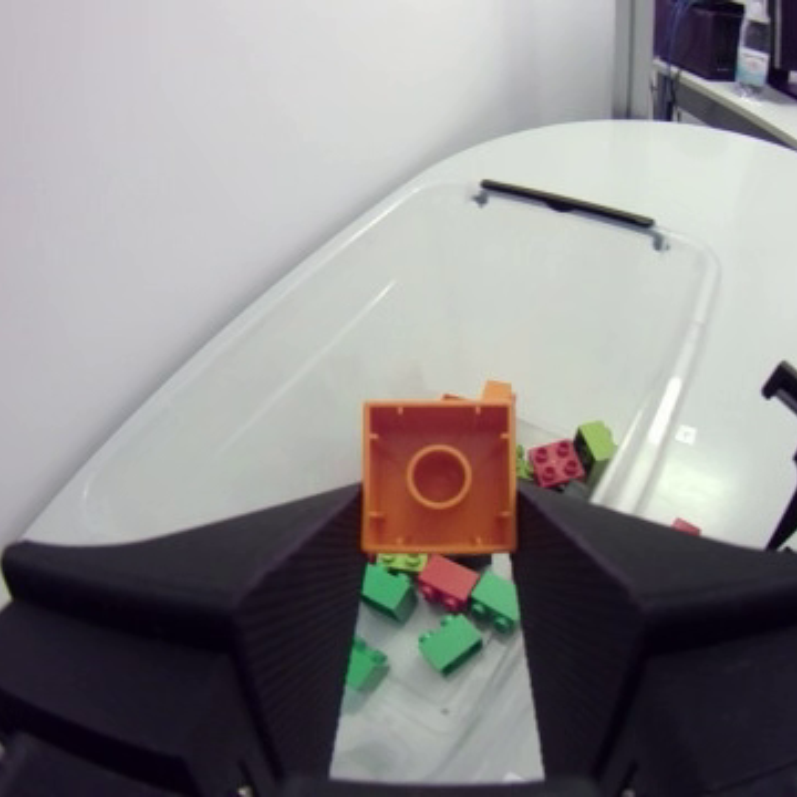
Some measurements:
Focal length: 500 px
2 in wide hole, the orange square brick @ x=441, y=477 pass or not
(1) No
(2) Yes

(2)

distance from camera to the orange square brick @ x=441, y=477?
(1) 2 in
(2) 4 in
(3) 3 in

(2)

